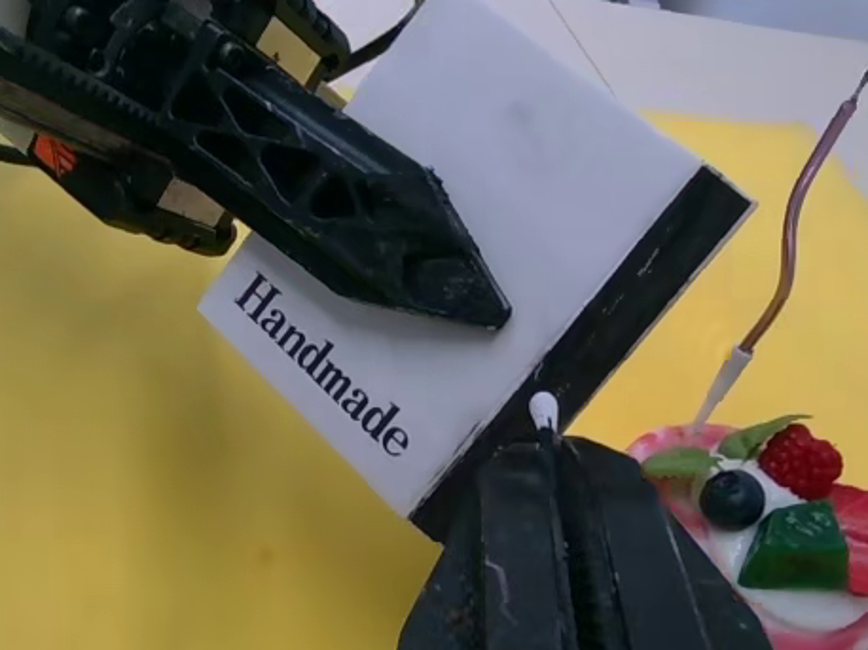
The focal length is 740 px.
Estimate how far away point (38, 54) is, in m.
0.121
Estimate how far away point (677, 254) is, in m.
0.127
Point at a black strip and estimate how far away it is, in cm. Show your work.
Position in the image: (705, 211)
Endpoints: (557, 341), (604, 380)
Size in the image = √((604 − 557)² + (380 − 341)²) = 61 px
Physical size ≈ 1.1 cm
Depth = focal length × physical size ÷ size in the image = 740 × 1.1 ÷ 61 = 13.3 cm
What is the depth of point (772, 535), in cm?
16.2
